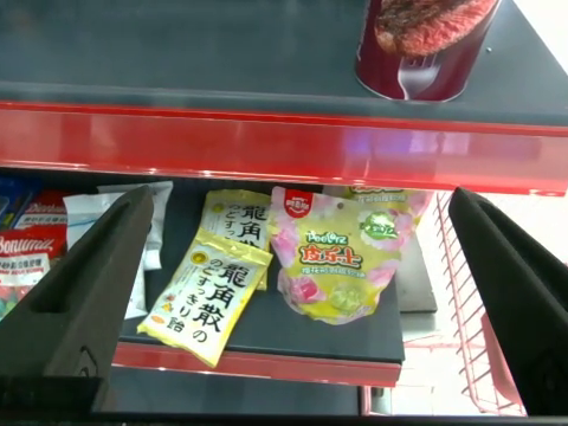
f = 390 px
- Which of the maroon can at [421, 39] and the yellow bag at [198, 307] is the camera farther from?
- It would be the yellow bag.
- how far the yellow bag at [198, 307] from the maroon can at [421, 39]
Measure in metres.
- It's about 0.468m.
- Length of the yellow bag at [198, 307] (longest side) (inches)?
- 7.1in end to end.
